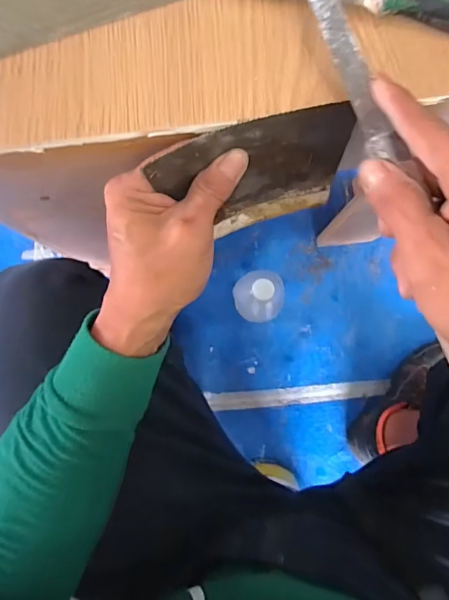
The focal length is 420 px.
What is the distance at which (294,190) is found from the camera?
324 millimetres

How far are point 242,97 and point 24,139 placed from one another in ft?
0.469

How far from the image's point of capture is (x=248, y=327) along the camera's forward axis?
33.74 inches

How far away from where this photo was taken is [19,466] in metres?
0.311

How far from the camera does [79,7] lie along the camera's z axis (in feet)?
0.858

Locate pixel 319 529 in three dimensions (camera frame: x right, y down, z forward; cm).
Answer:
(9.8, 22.4, 48.3)

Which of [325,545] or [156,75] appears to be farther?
[325,545]

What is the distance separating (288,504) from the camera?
1.636 feet

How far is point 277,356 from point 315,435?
0.514 feet

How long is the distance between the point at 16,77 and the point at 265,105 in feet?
0.550

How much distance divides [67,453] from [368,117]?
0.953 ft

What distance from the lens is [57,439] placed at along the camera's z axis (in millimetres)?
304

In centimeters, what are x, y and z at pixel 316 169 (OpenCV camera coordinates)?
(7.0, -10.0, 30.8)

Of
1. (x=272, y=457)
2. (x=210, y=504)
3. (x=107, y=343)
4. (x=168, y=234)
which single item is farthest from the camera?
(x=272, y=457)

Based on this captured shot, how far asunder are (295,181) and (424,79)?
11.2cm

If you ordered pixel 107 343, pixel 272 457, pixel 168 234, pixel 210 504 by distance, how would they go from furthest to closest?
pixel 272 457 > pixel 210 504 > pixel 107 343 > pixel 168 234

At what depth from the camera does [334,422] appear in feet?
2.795

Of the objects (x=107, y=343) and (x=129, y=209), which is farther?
(x=107, y=343)

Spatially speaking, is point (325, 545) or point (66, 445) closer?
point (66, 445)

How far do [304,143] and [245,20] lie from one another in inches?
3.77

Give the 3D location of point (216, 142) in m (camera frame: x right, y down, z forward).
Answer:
(-0.005, -0.104, 0.262)

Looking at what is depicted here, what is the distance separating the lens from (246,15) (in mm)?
264

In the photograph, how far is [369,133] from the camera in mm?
243
